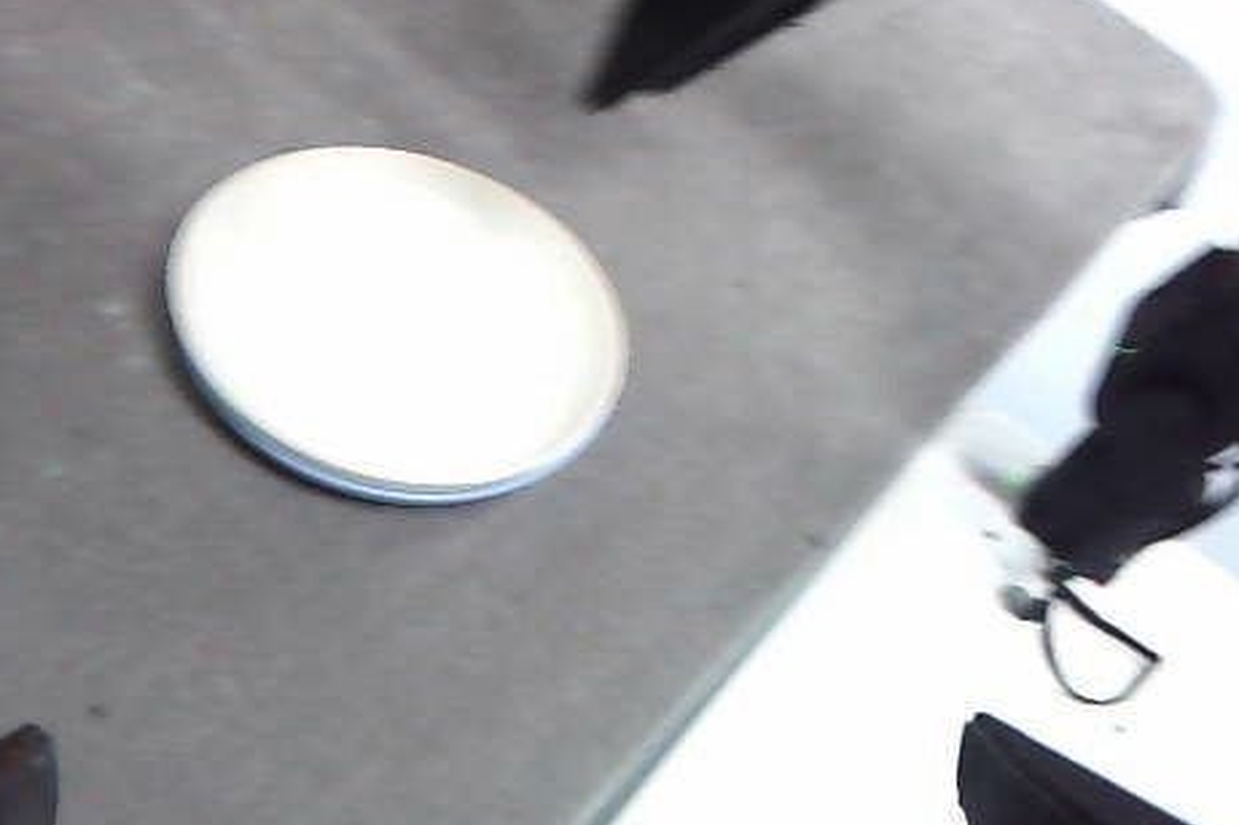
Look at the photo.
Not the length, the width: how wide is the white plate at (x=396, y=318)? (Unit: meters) That'd be about 0.209 m.
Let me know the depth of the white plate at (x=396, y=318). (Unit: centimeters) 56.9 cm.
